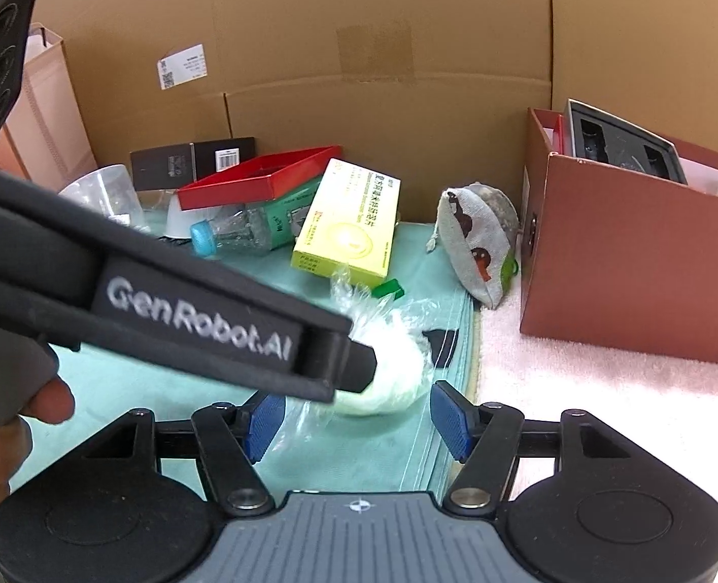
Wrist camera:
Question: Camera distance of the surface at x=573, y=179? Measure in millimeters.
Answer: Close to 132 millimeters.

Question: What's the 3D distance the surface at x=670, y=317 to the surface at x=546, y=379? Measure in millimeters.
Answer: About 73 millimeters, straight-line.

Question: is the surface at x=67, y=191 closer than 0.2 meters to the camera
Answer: no

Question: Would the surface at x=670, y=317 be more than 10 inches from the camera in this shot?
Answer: no

